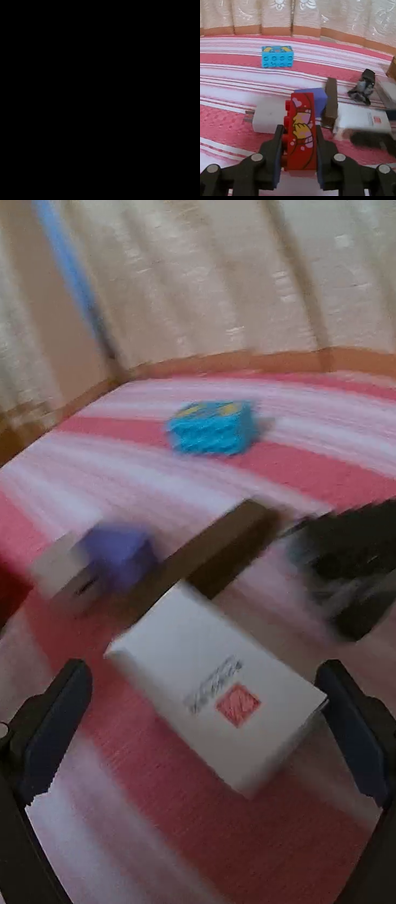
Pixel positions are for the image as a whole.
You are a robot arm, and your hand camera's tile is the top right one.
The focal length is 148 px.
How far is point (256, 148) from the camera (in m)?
0.155
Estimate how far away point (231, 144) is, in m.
0.154
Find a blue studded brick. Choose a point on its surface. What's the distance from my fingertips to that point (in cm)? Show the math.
Where the fingertips would meet: pixel (297, 131), depth ≈ 13.1 cm
Blue studded brick: pixel (276, 56), depth ≈ 28.0 cm
Forward = object depth - fingertip depth = 28.0 - 13.1 = 14.9 cm
Right of the fingertips ≈ -4.2 cm
Down from the fingertips ≈ -10.5 cm
Total distance = sqrt(forward^2 + right^2 + down^2) = sqrt(14.9^2 + (-4.2)^2 + (-10.5)^2) = 18.7 cm
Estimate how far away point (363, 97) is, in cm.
22.3
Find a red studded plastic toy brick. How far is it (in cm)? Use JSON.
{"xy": [302, 132], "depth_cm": 10.2}
